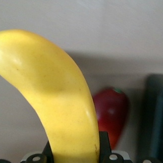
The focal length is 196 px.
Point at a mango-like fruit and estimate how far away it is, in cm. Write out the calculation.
Location: (111, 107)
Opposite edges: (108, 87), (119, 140)
Apparent span = √((119 − 108)² + (140 − 87)²) = 54 px
True span ≈ 7.2 cm
Distance from the camera = focal length × true span ÷ apparent span = 196 × 7.2 ÷ 54 = 26.1 cm
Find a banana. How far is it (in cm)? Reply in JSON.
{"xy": [55, 92], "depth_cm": 11.5}
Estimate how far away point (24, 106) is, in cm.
30.6
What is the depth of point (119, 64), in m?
0.29
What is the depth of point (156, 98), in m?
0.21
